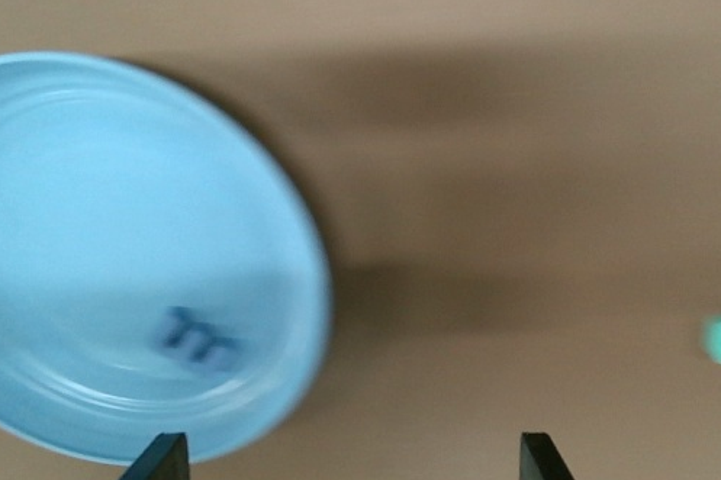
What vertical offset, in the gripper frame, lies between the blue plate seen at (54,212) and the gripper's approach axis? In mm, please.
64 up
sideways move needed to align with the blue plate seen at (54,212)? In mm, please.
140 left
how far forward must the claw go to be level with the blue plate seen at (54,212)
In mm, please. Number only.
89
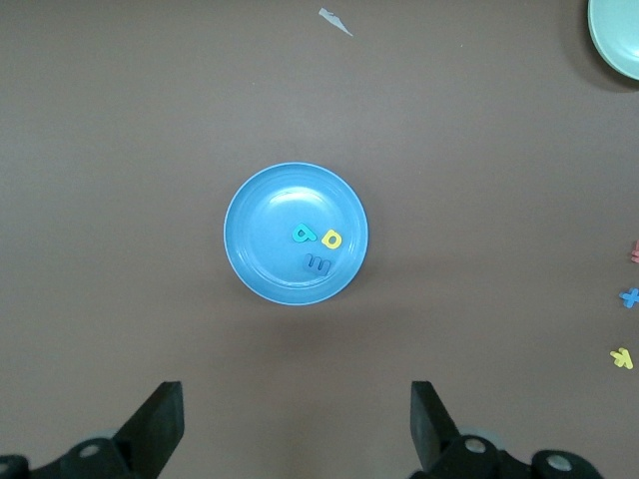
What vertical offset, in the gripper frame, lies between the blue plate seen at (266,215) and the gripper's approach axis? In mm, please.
69 up
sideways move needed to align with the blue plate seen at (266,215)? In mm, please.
70 left
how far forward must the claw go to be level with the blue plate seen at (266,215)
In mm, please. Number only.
389
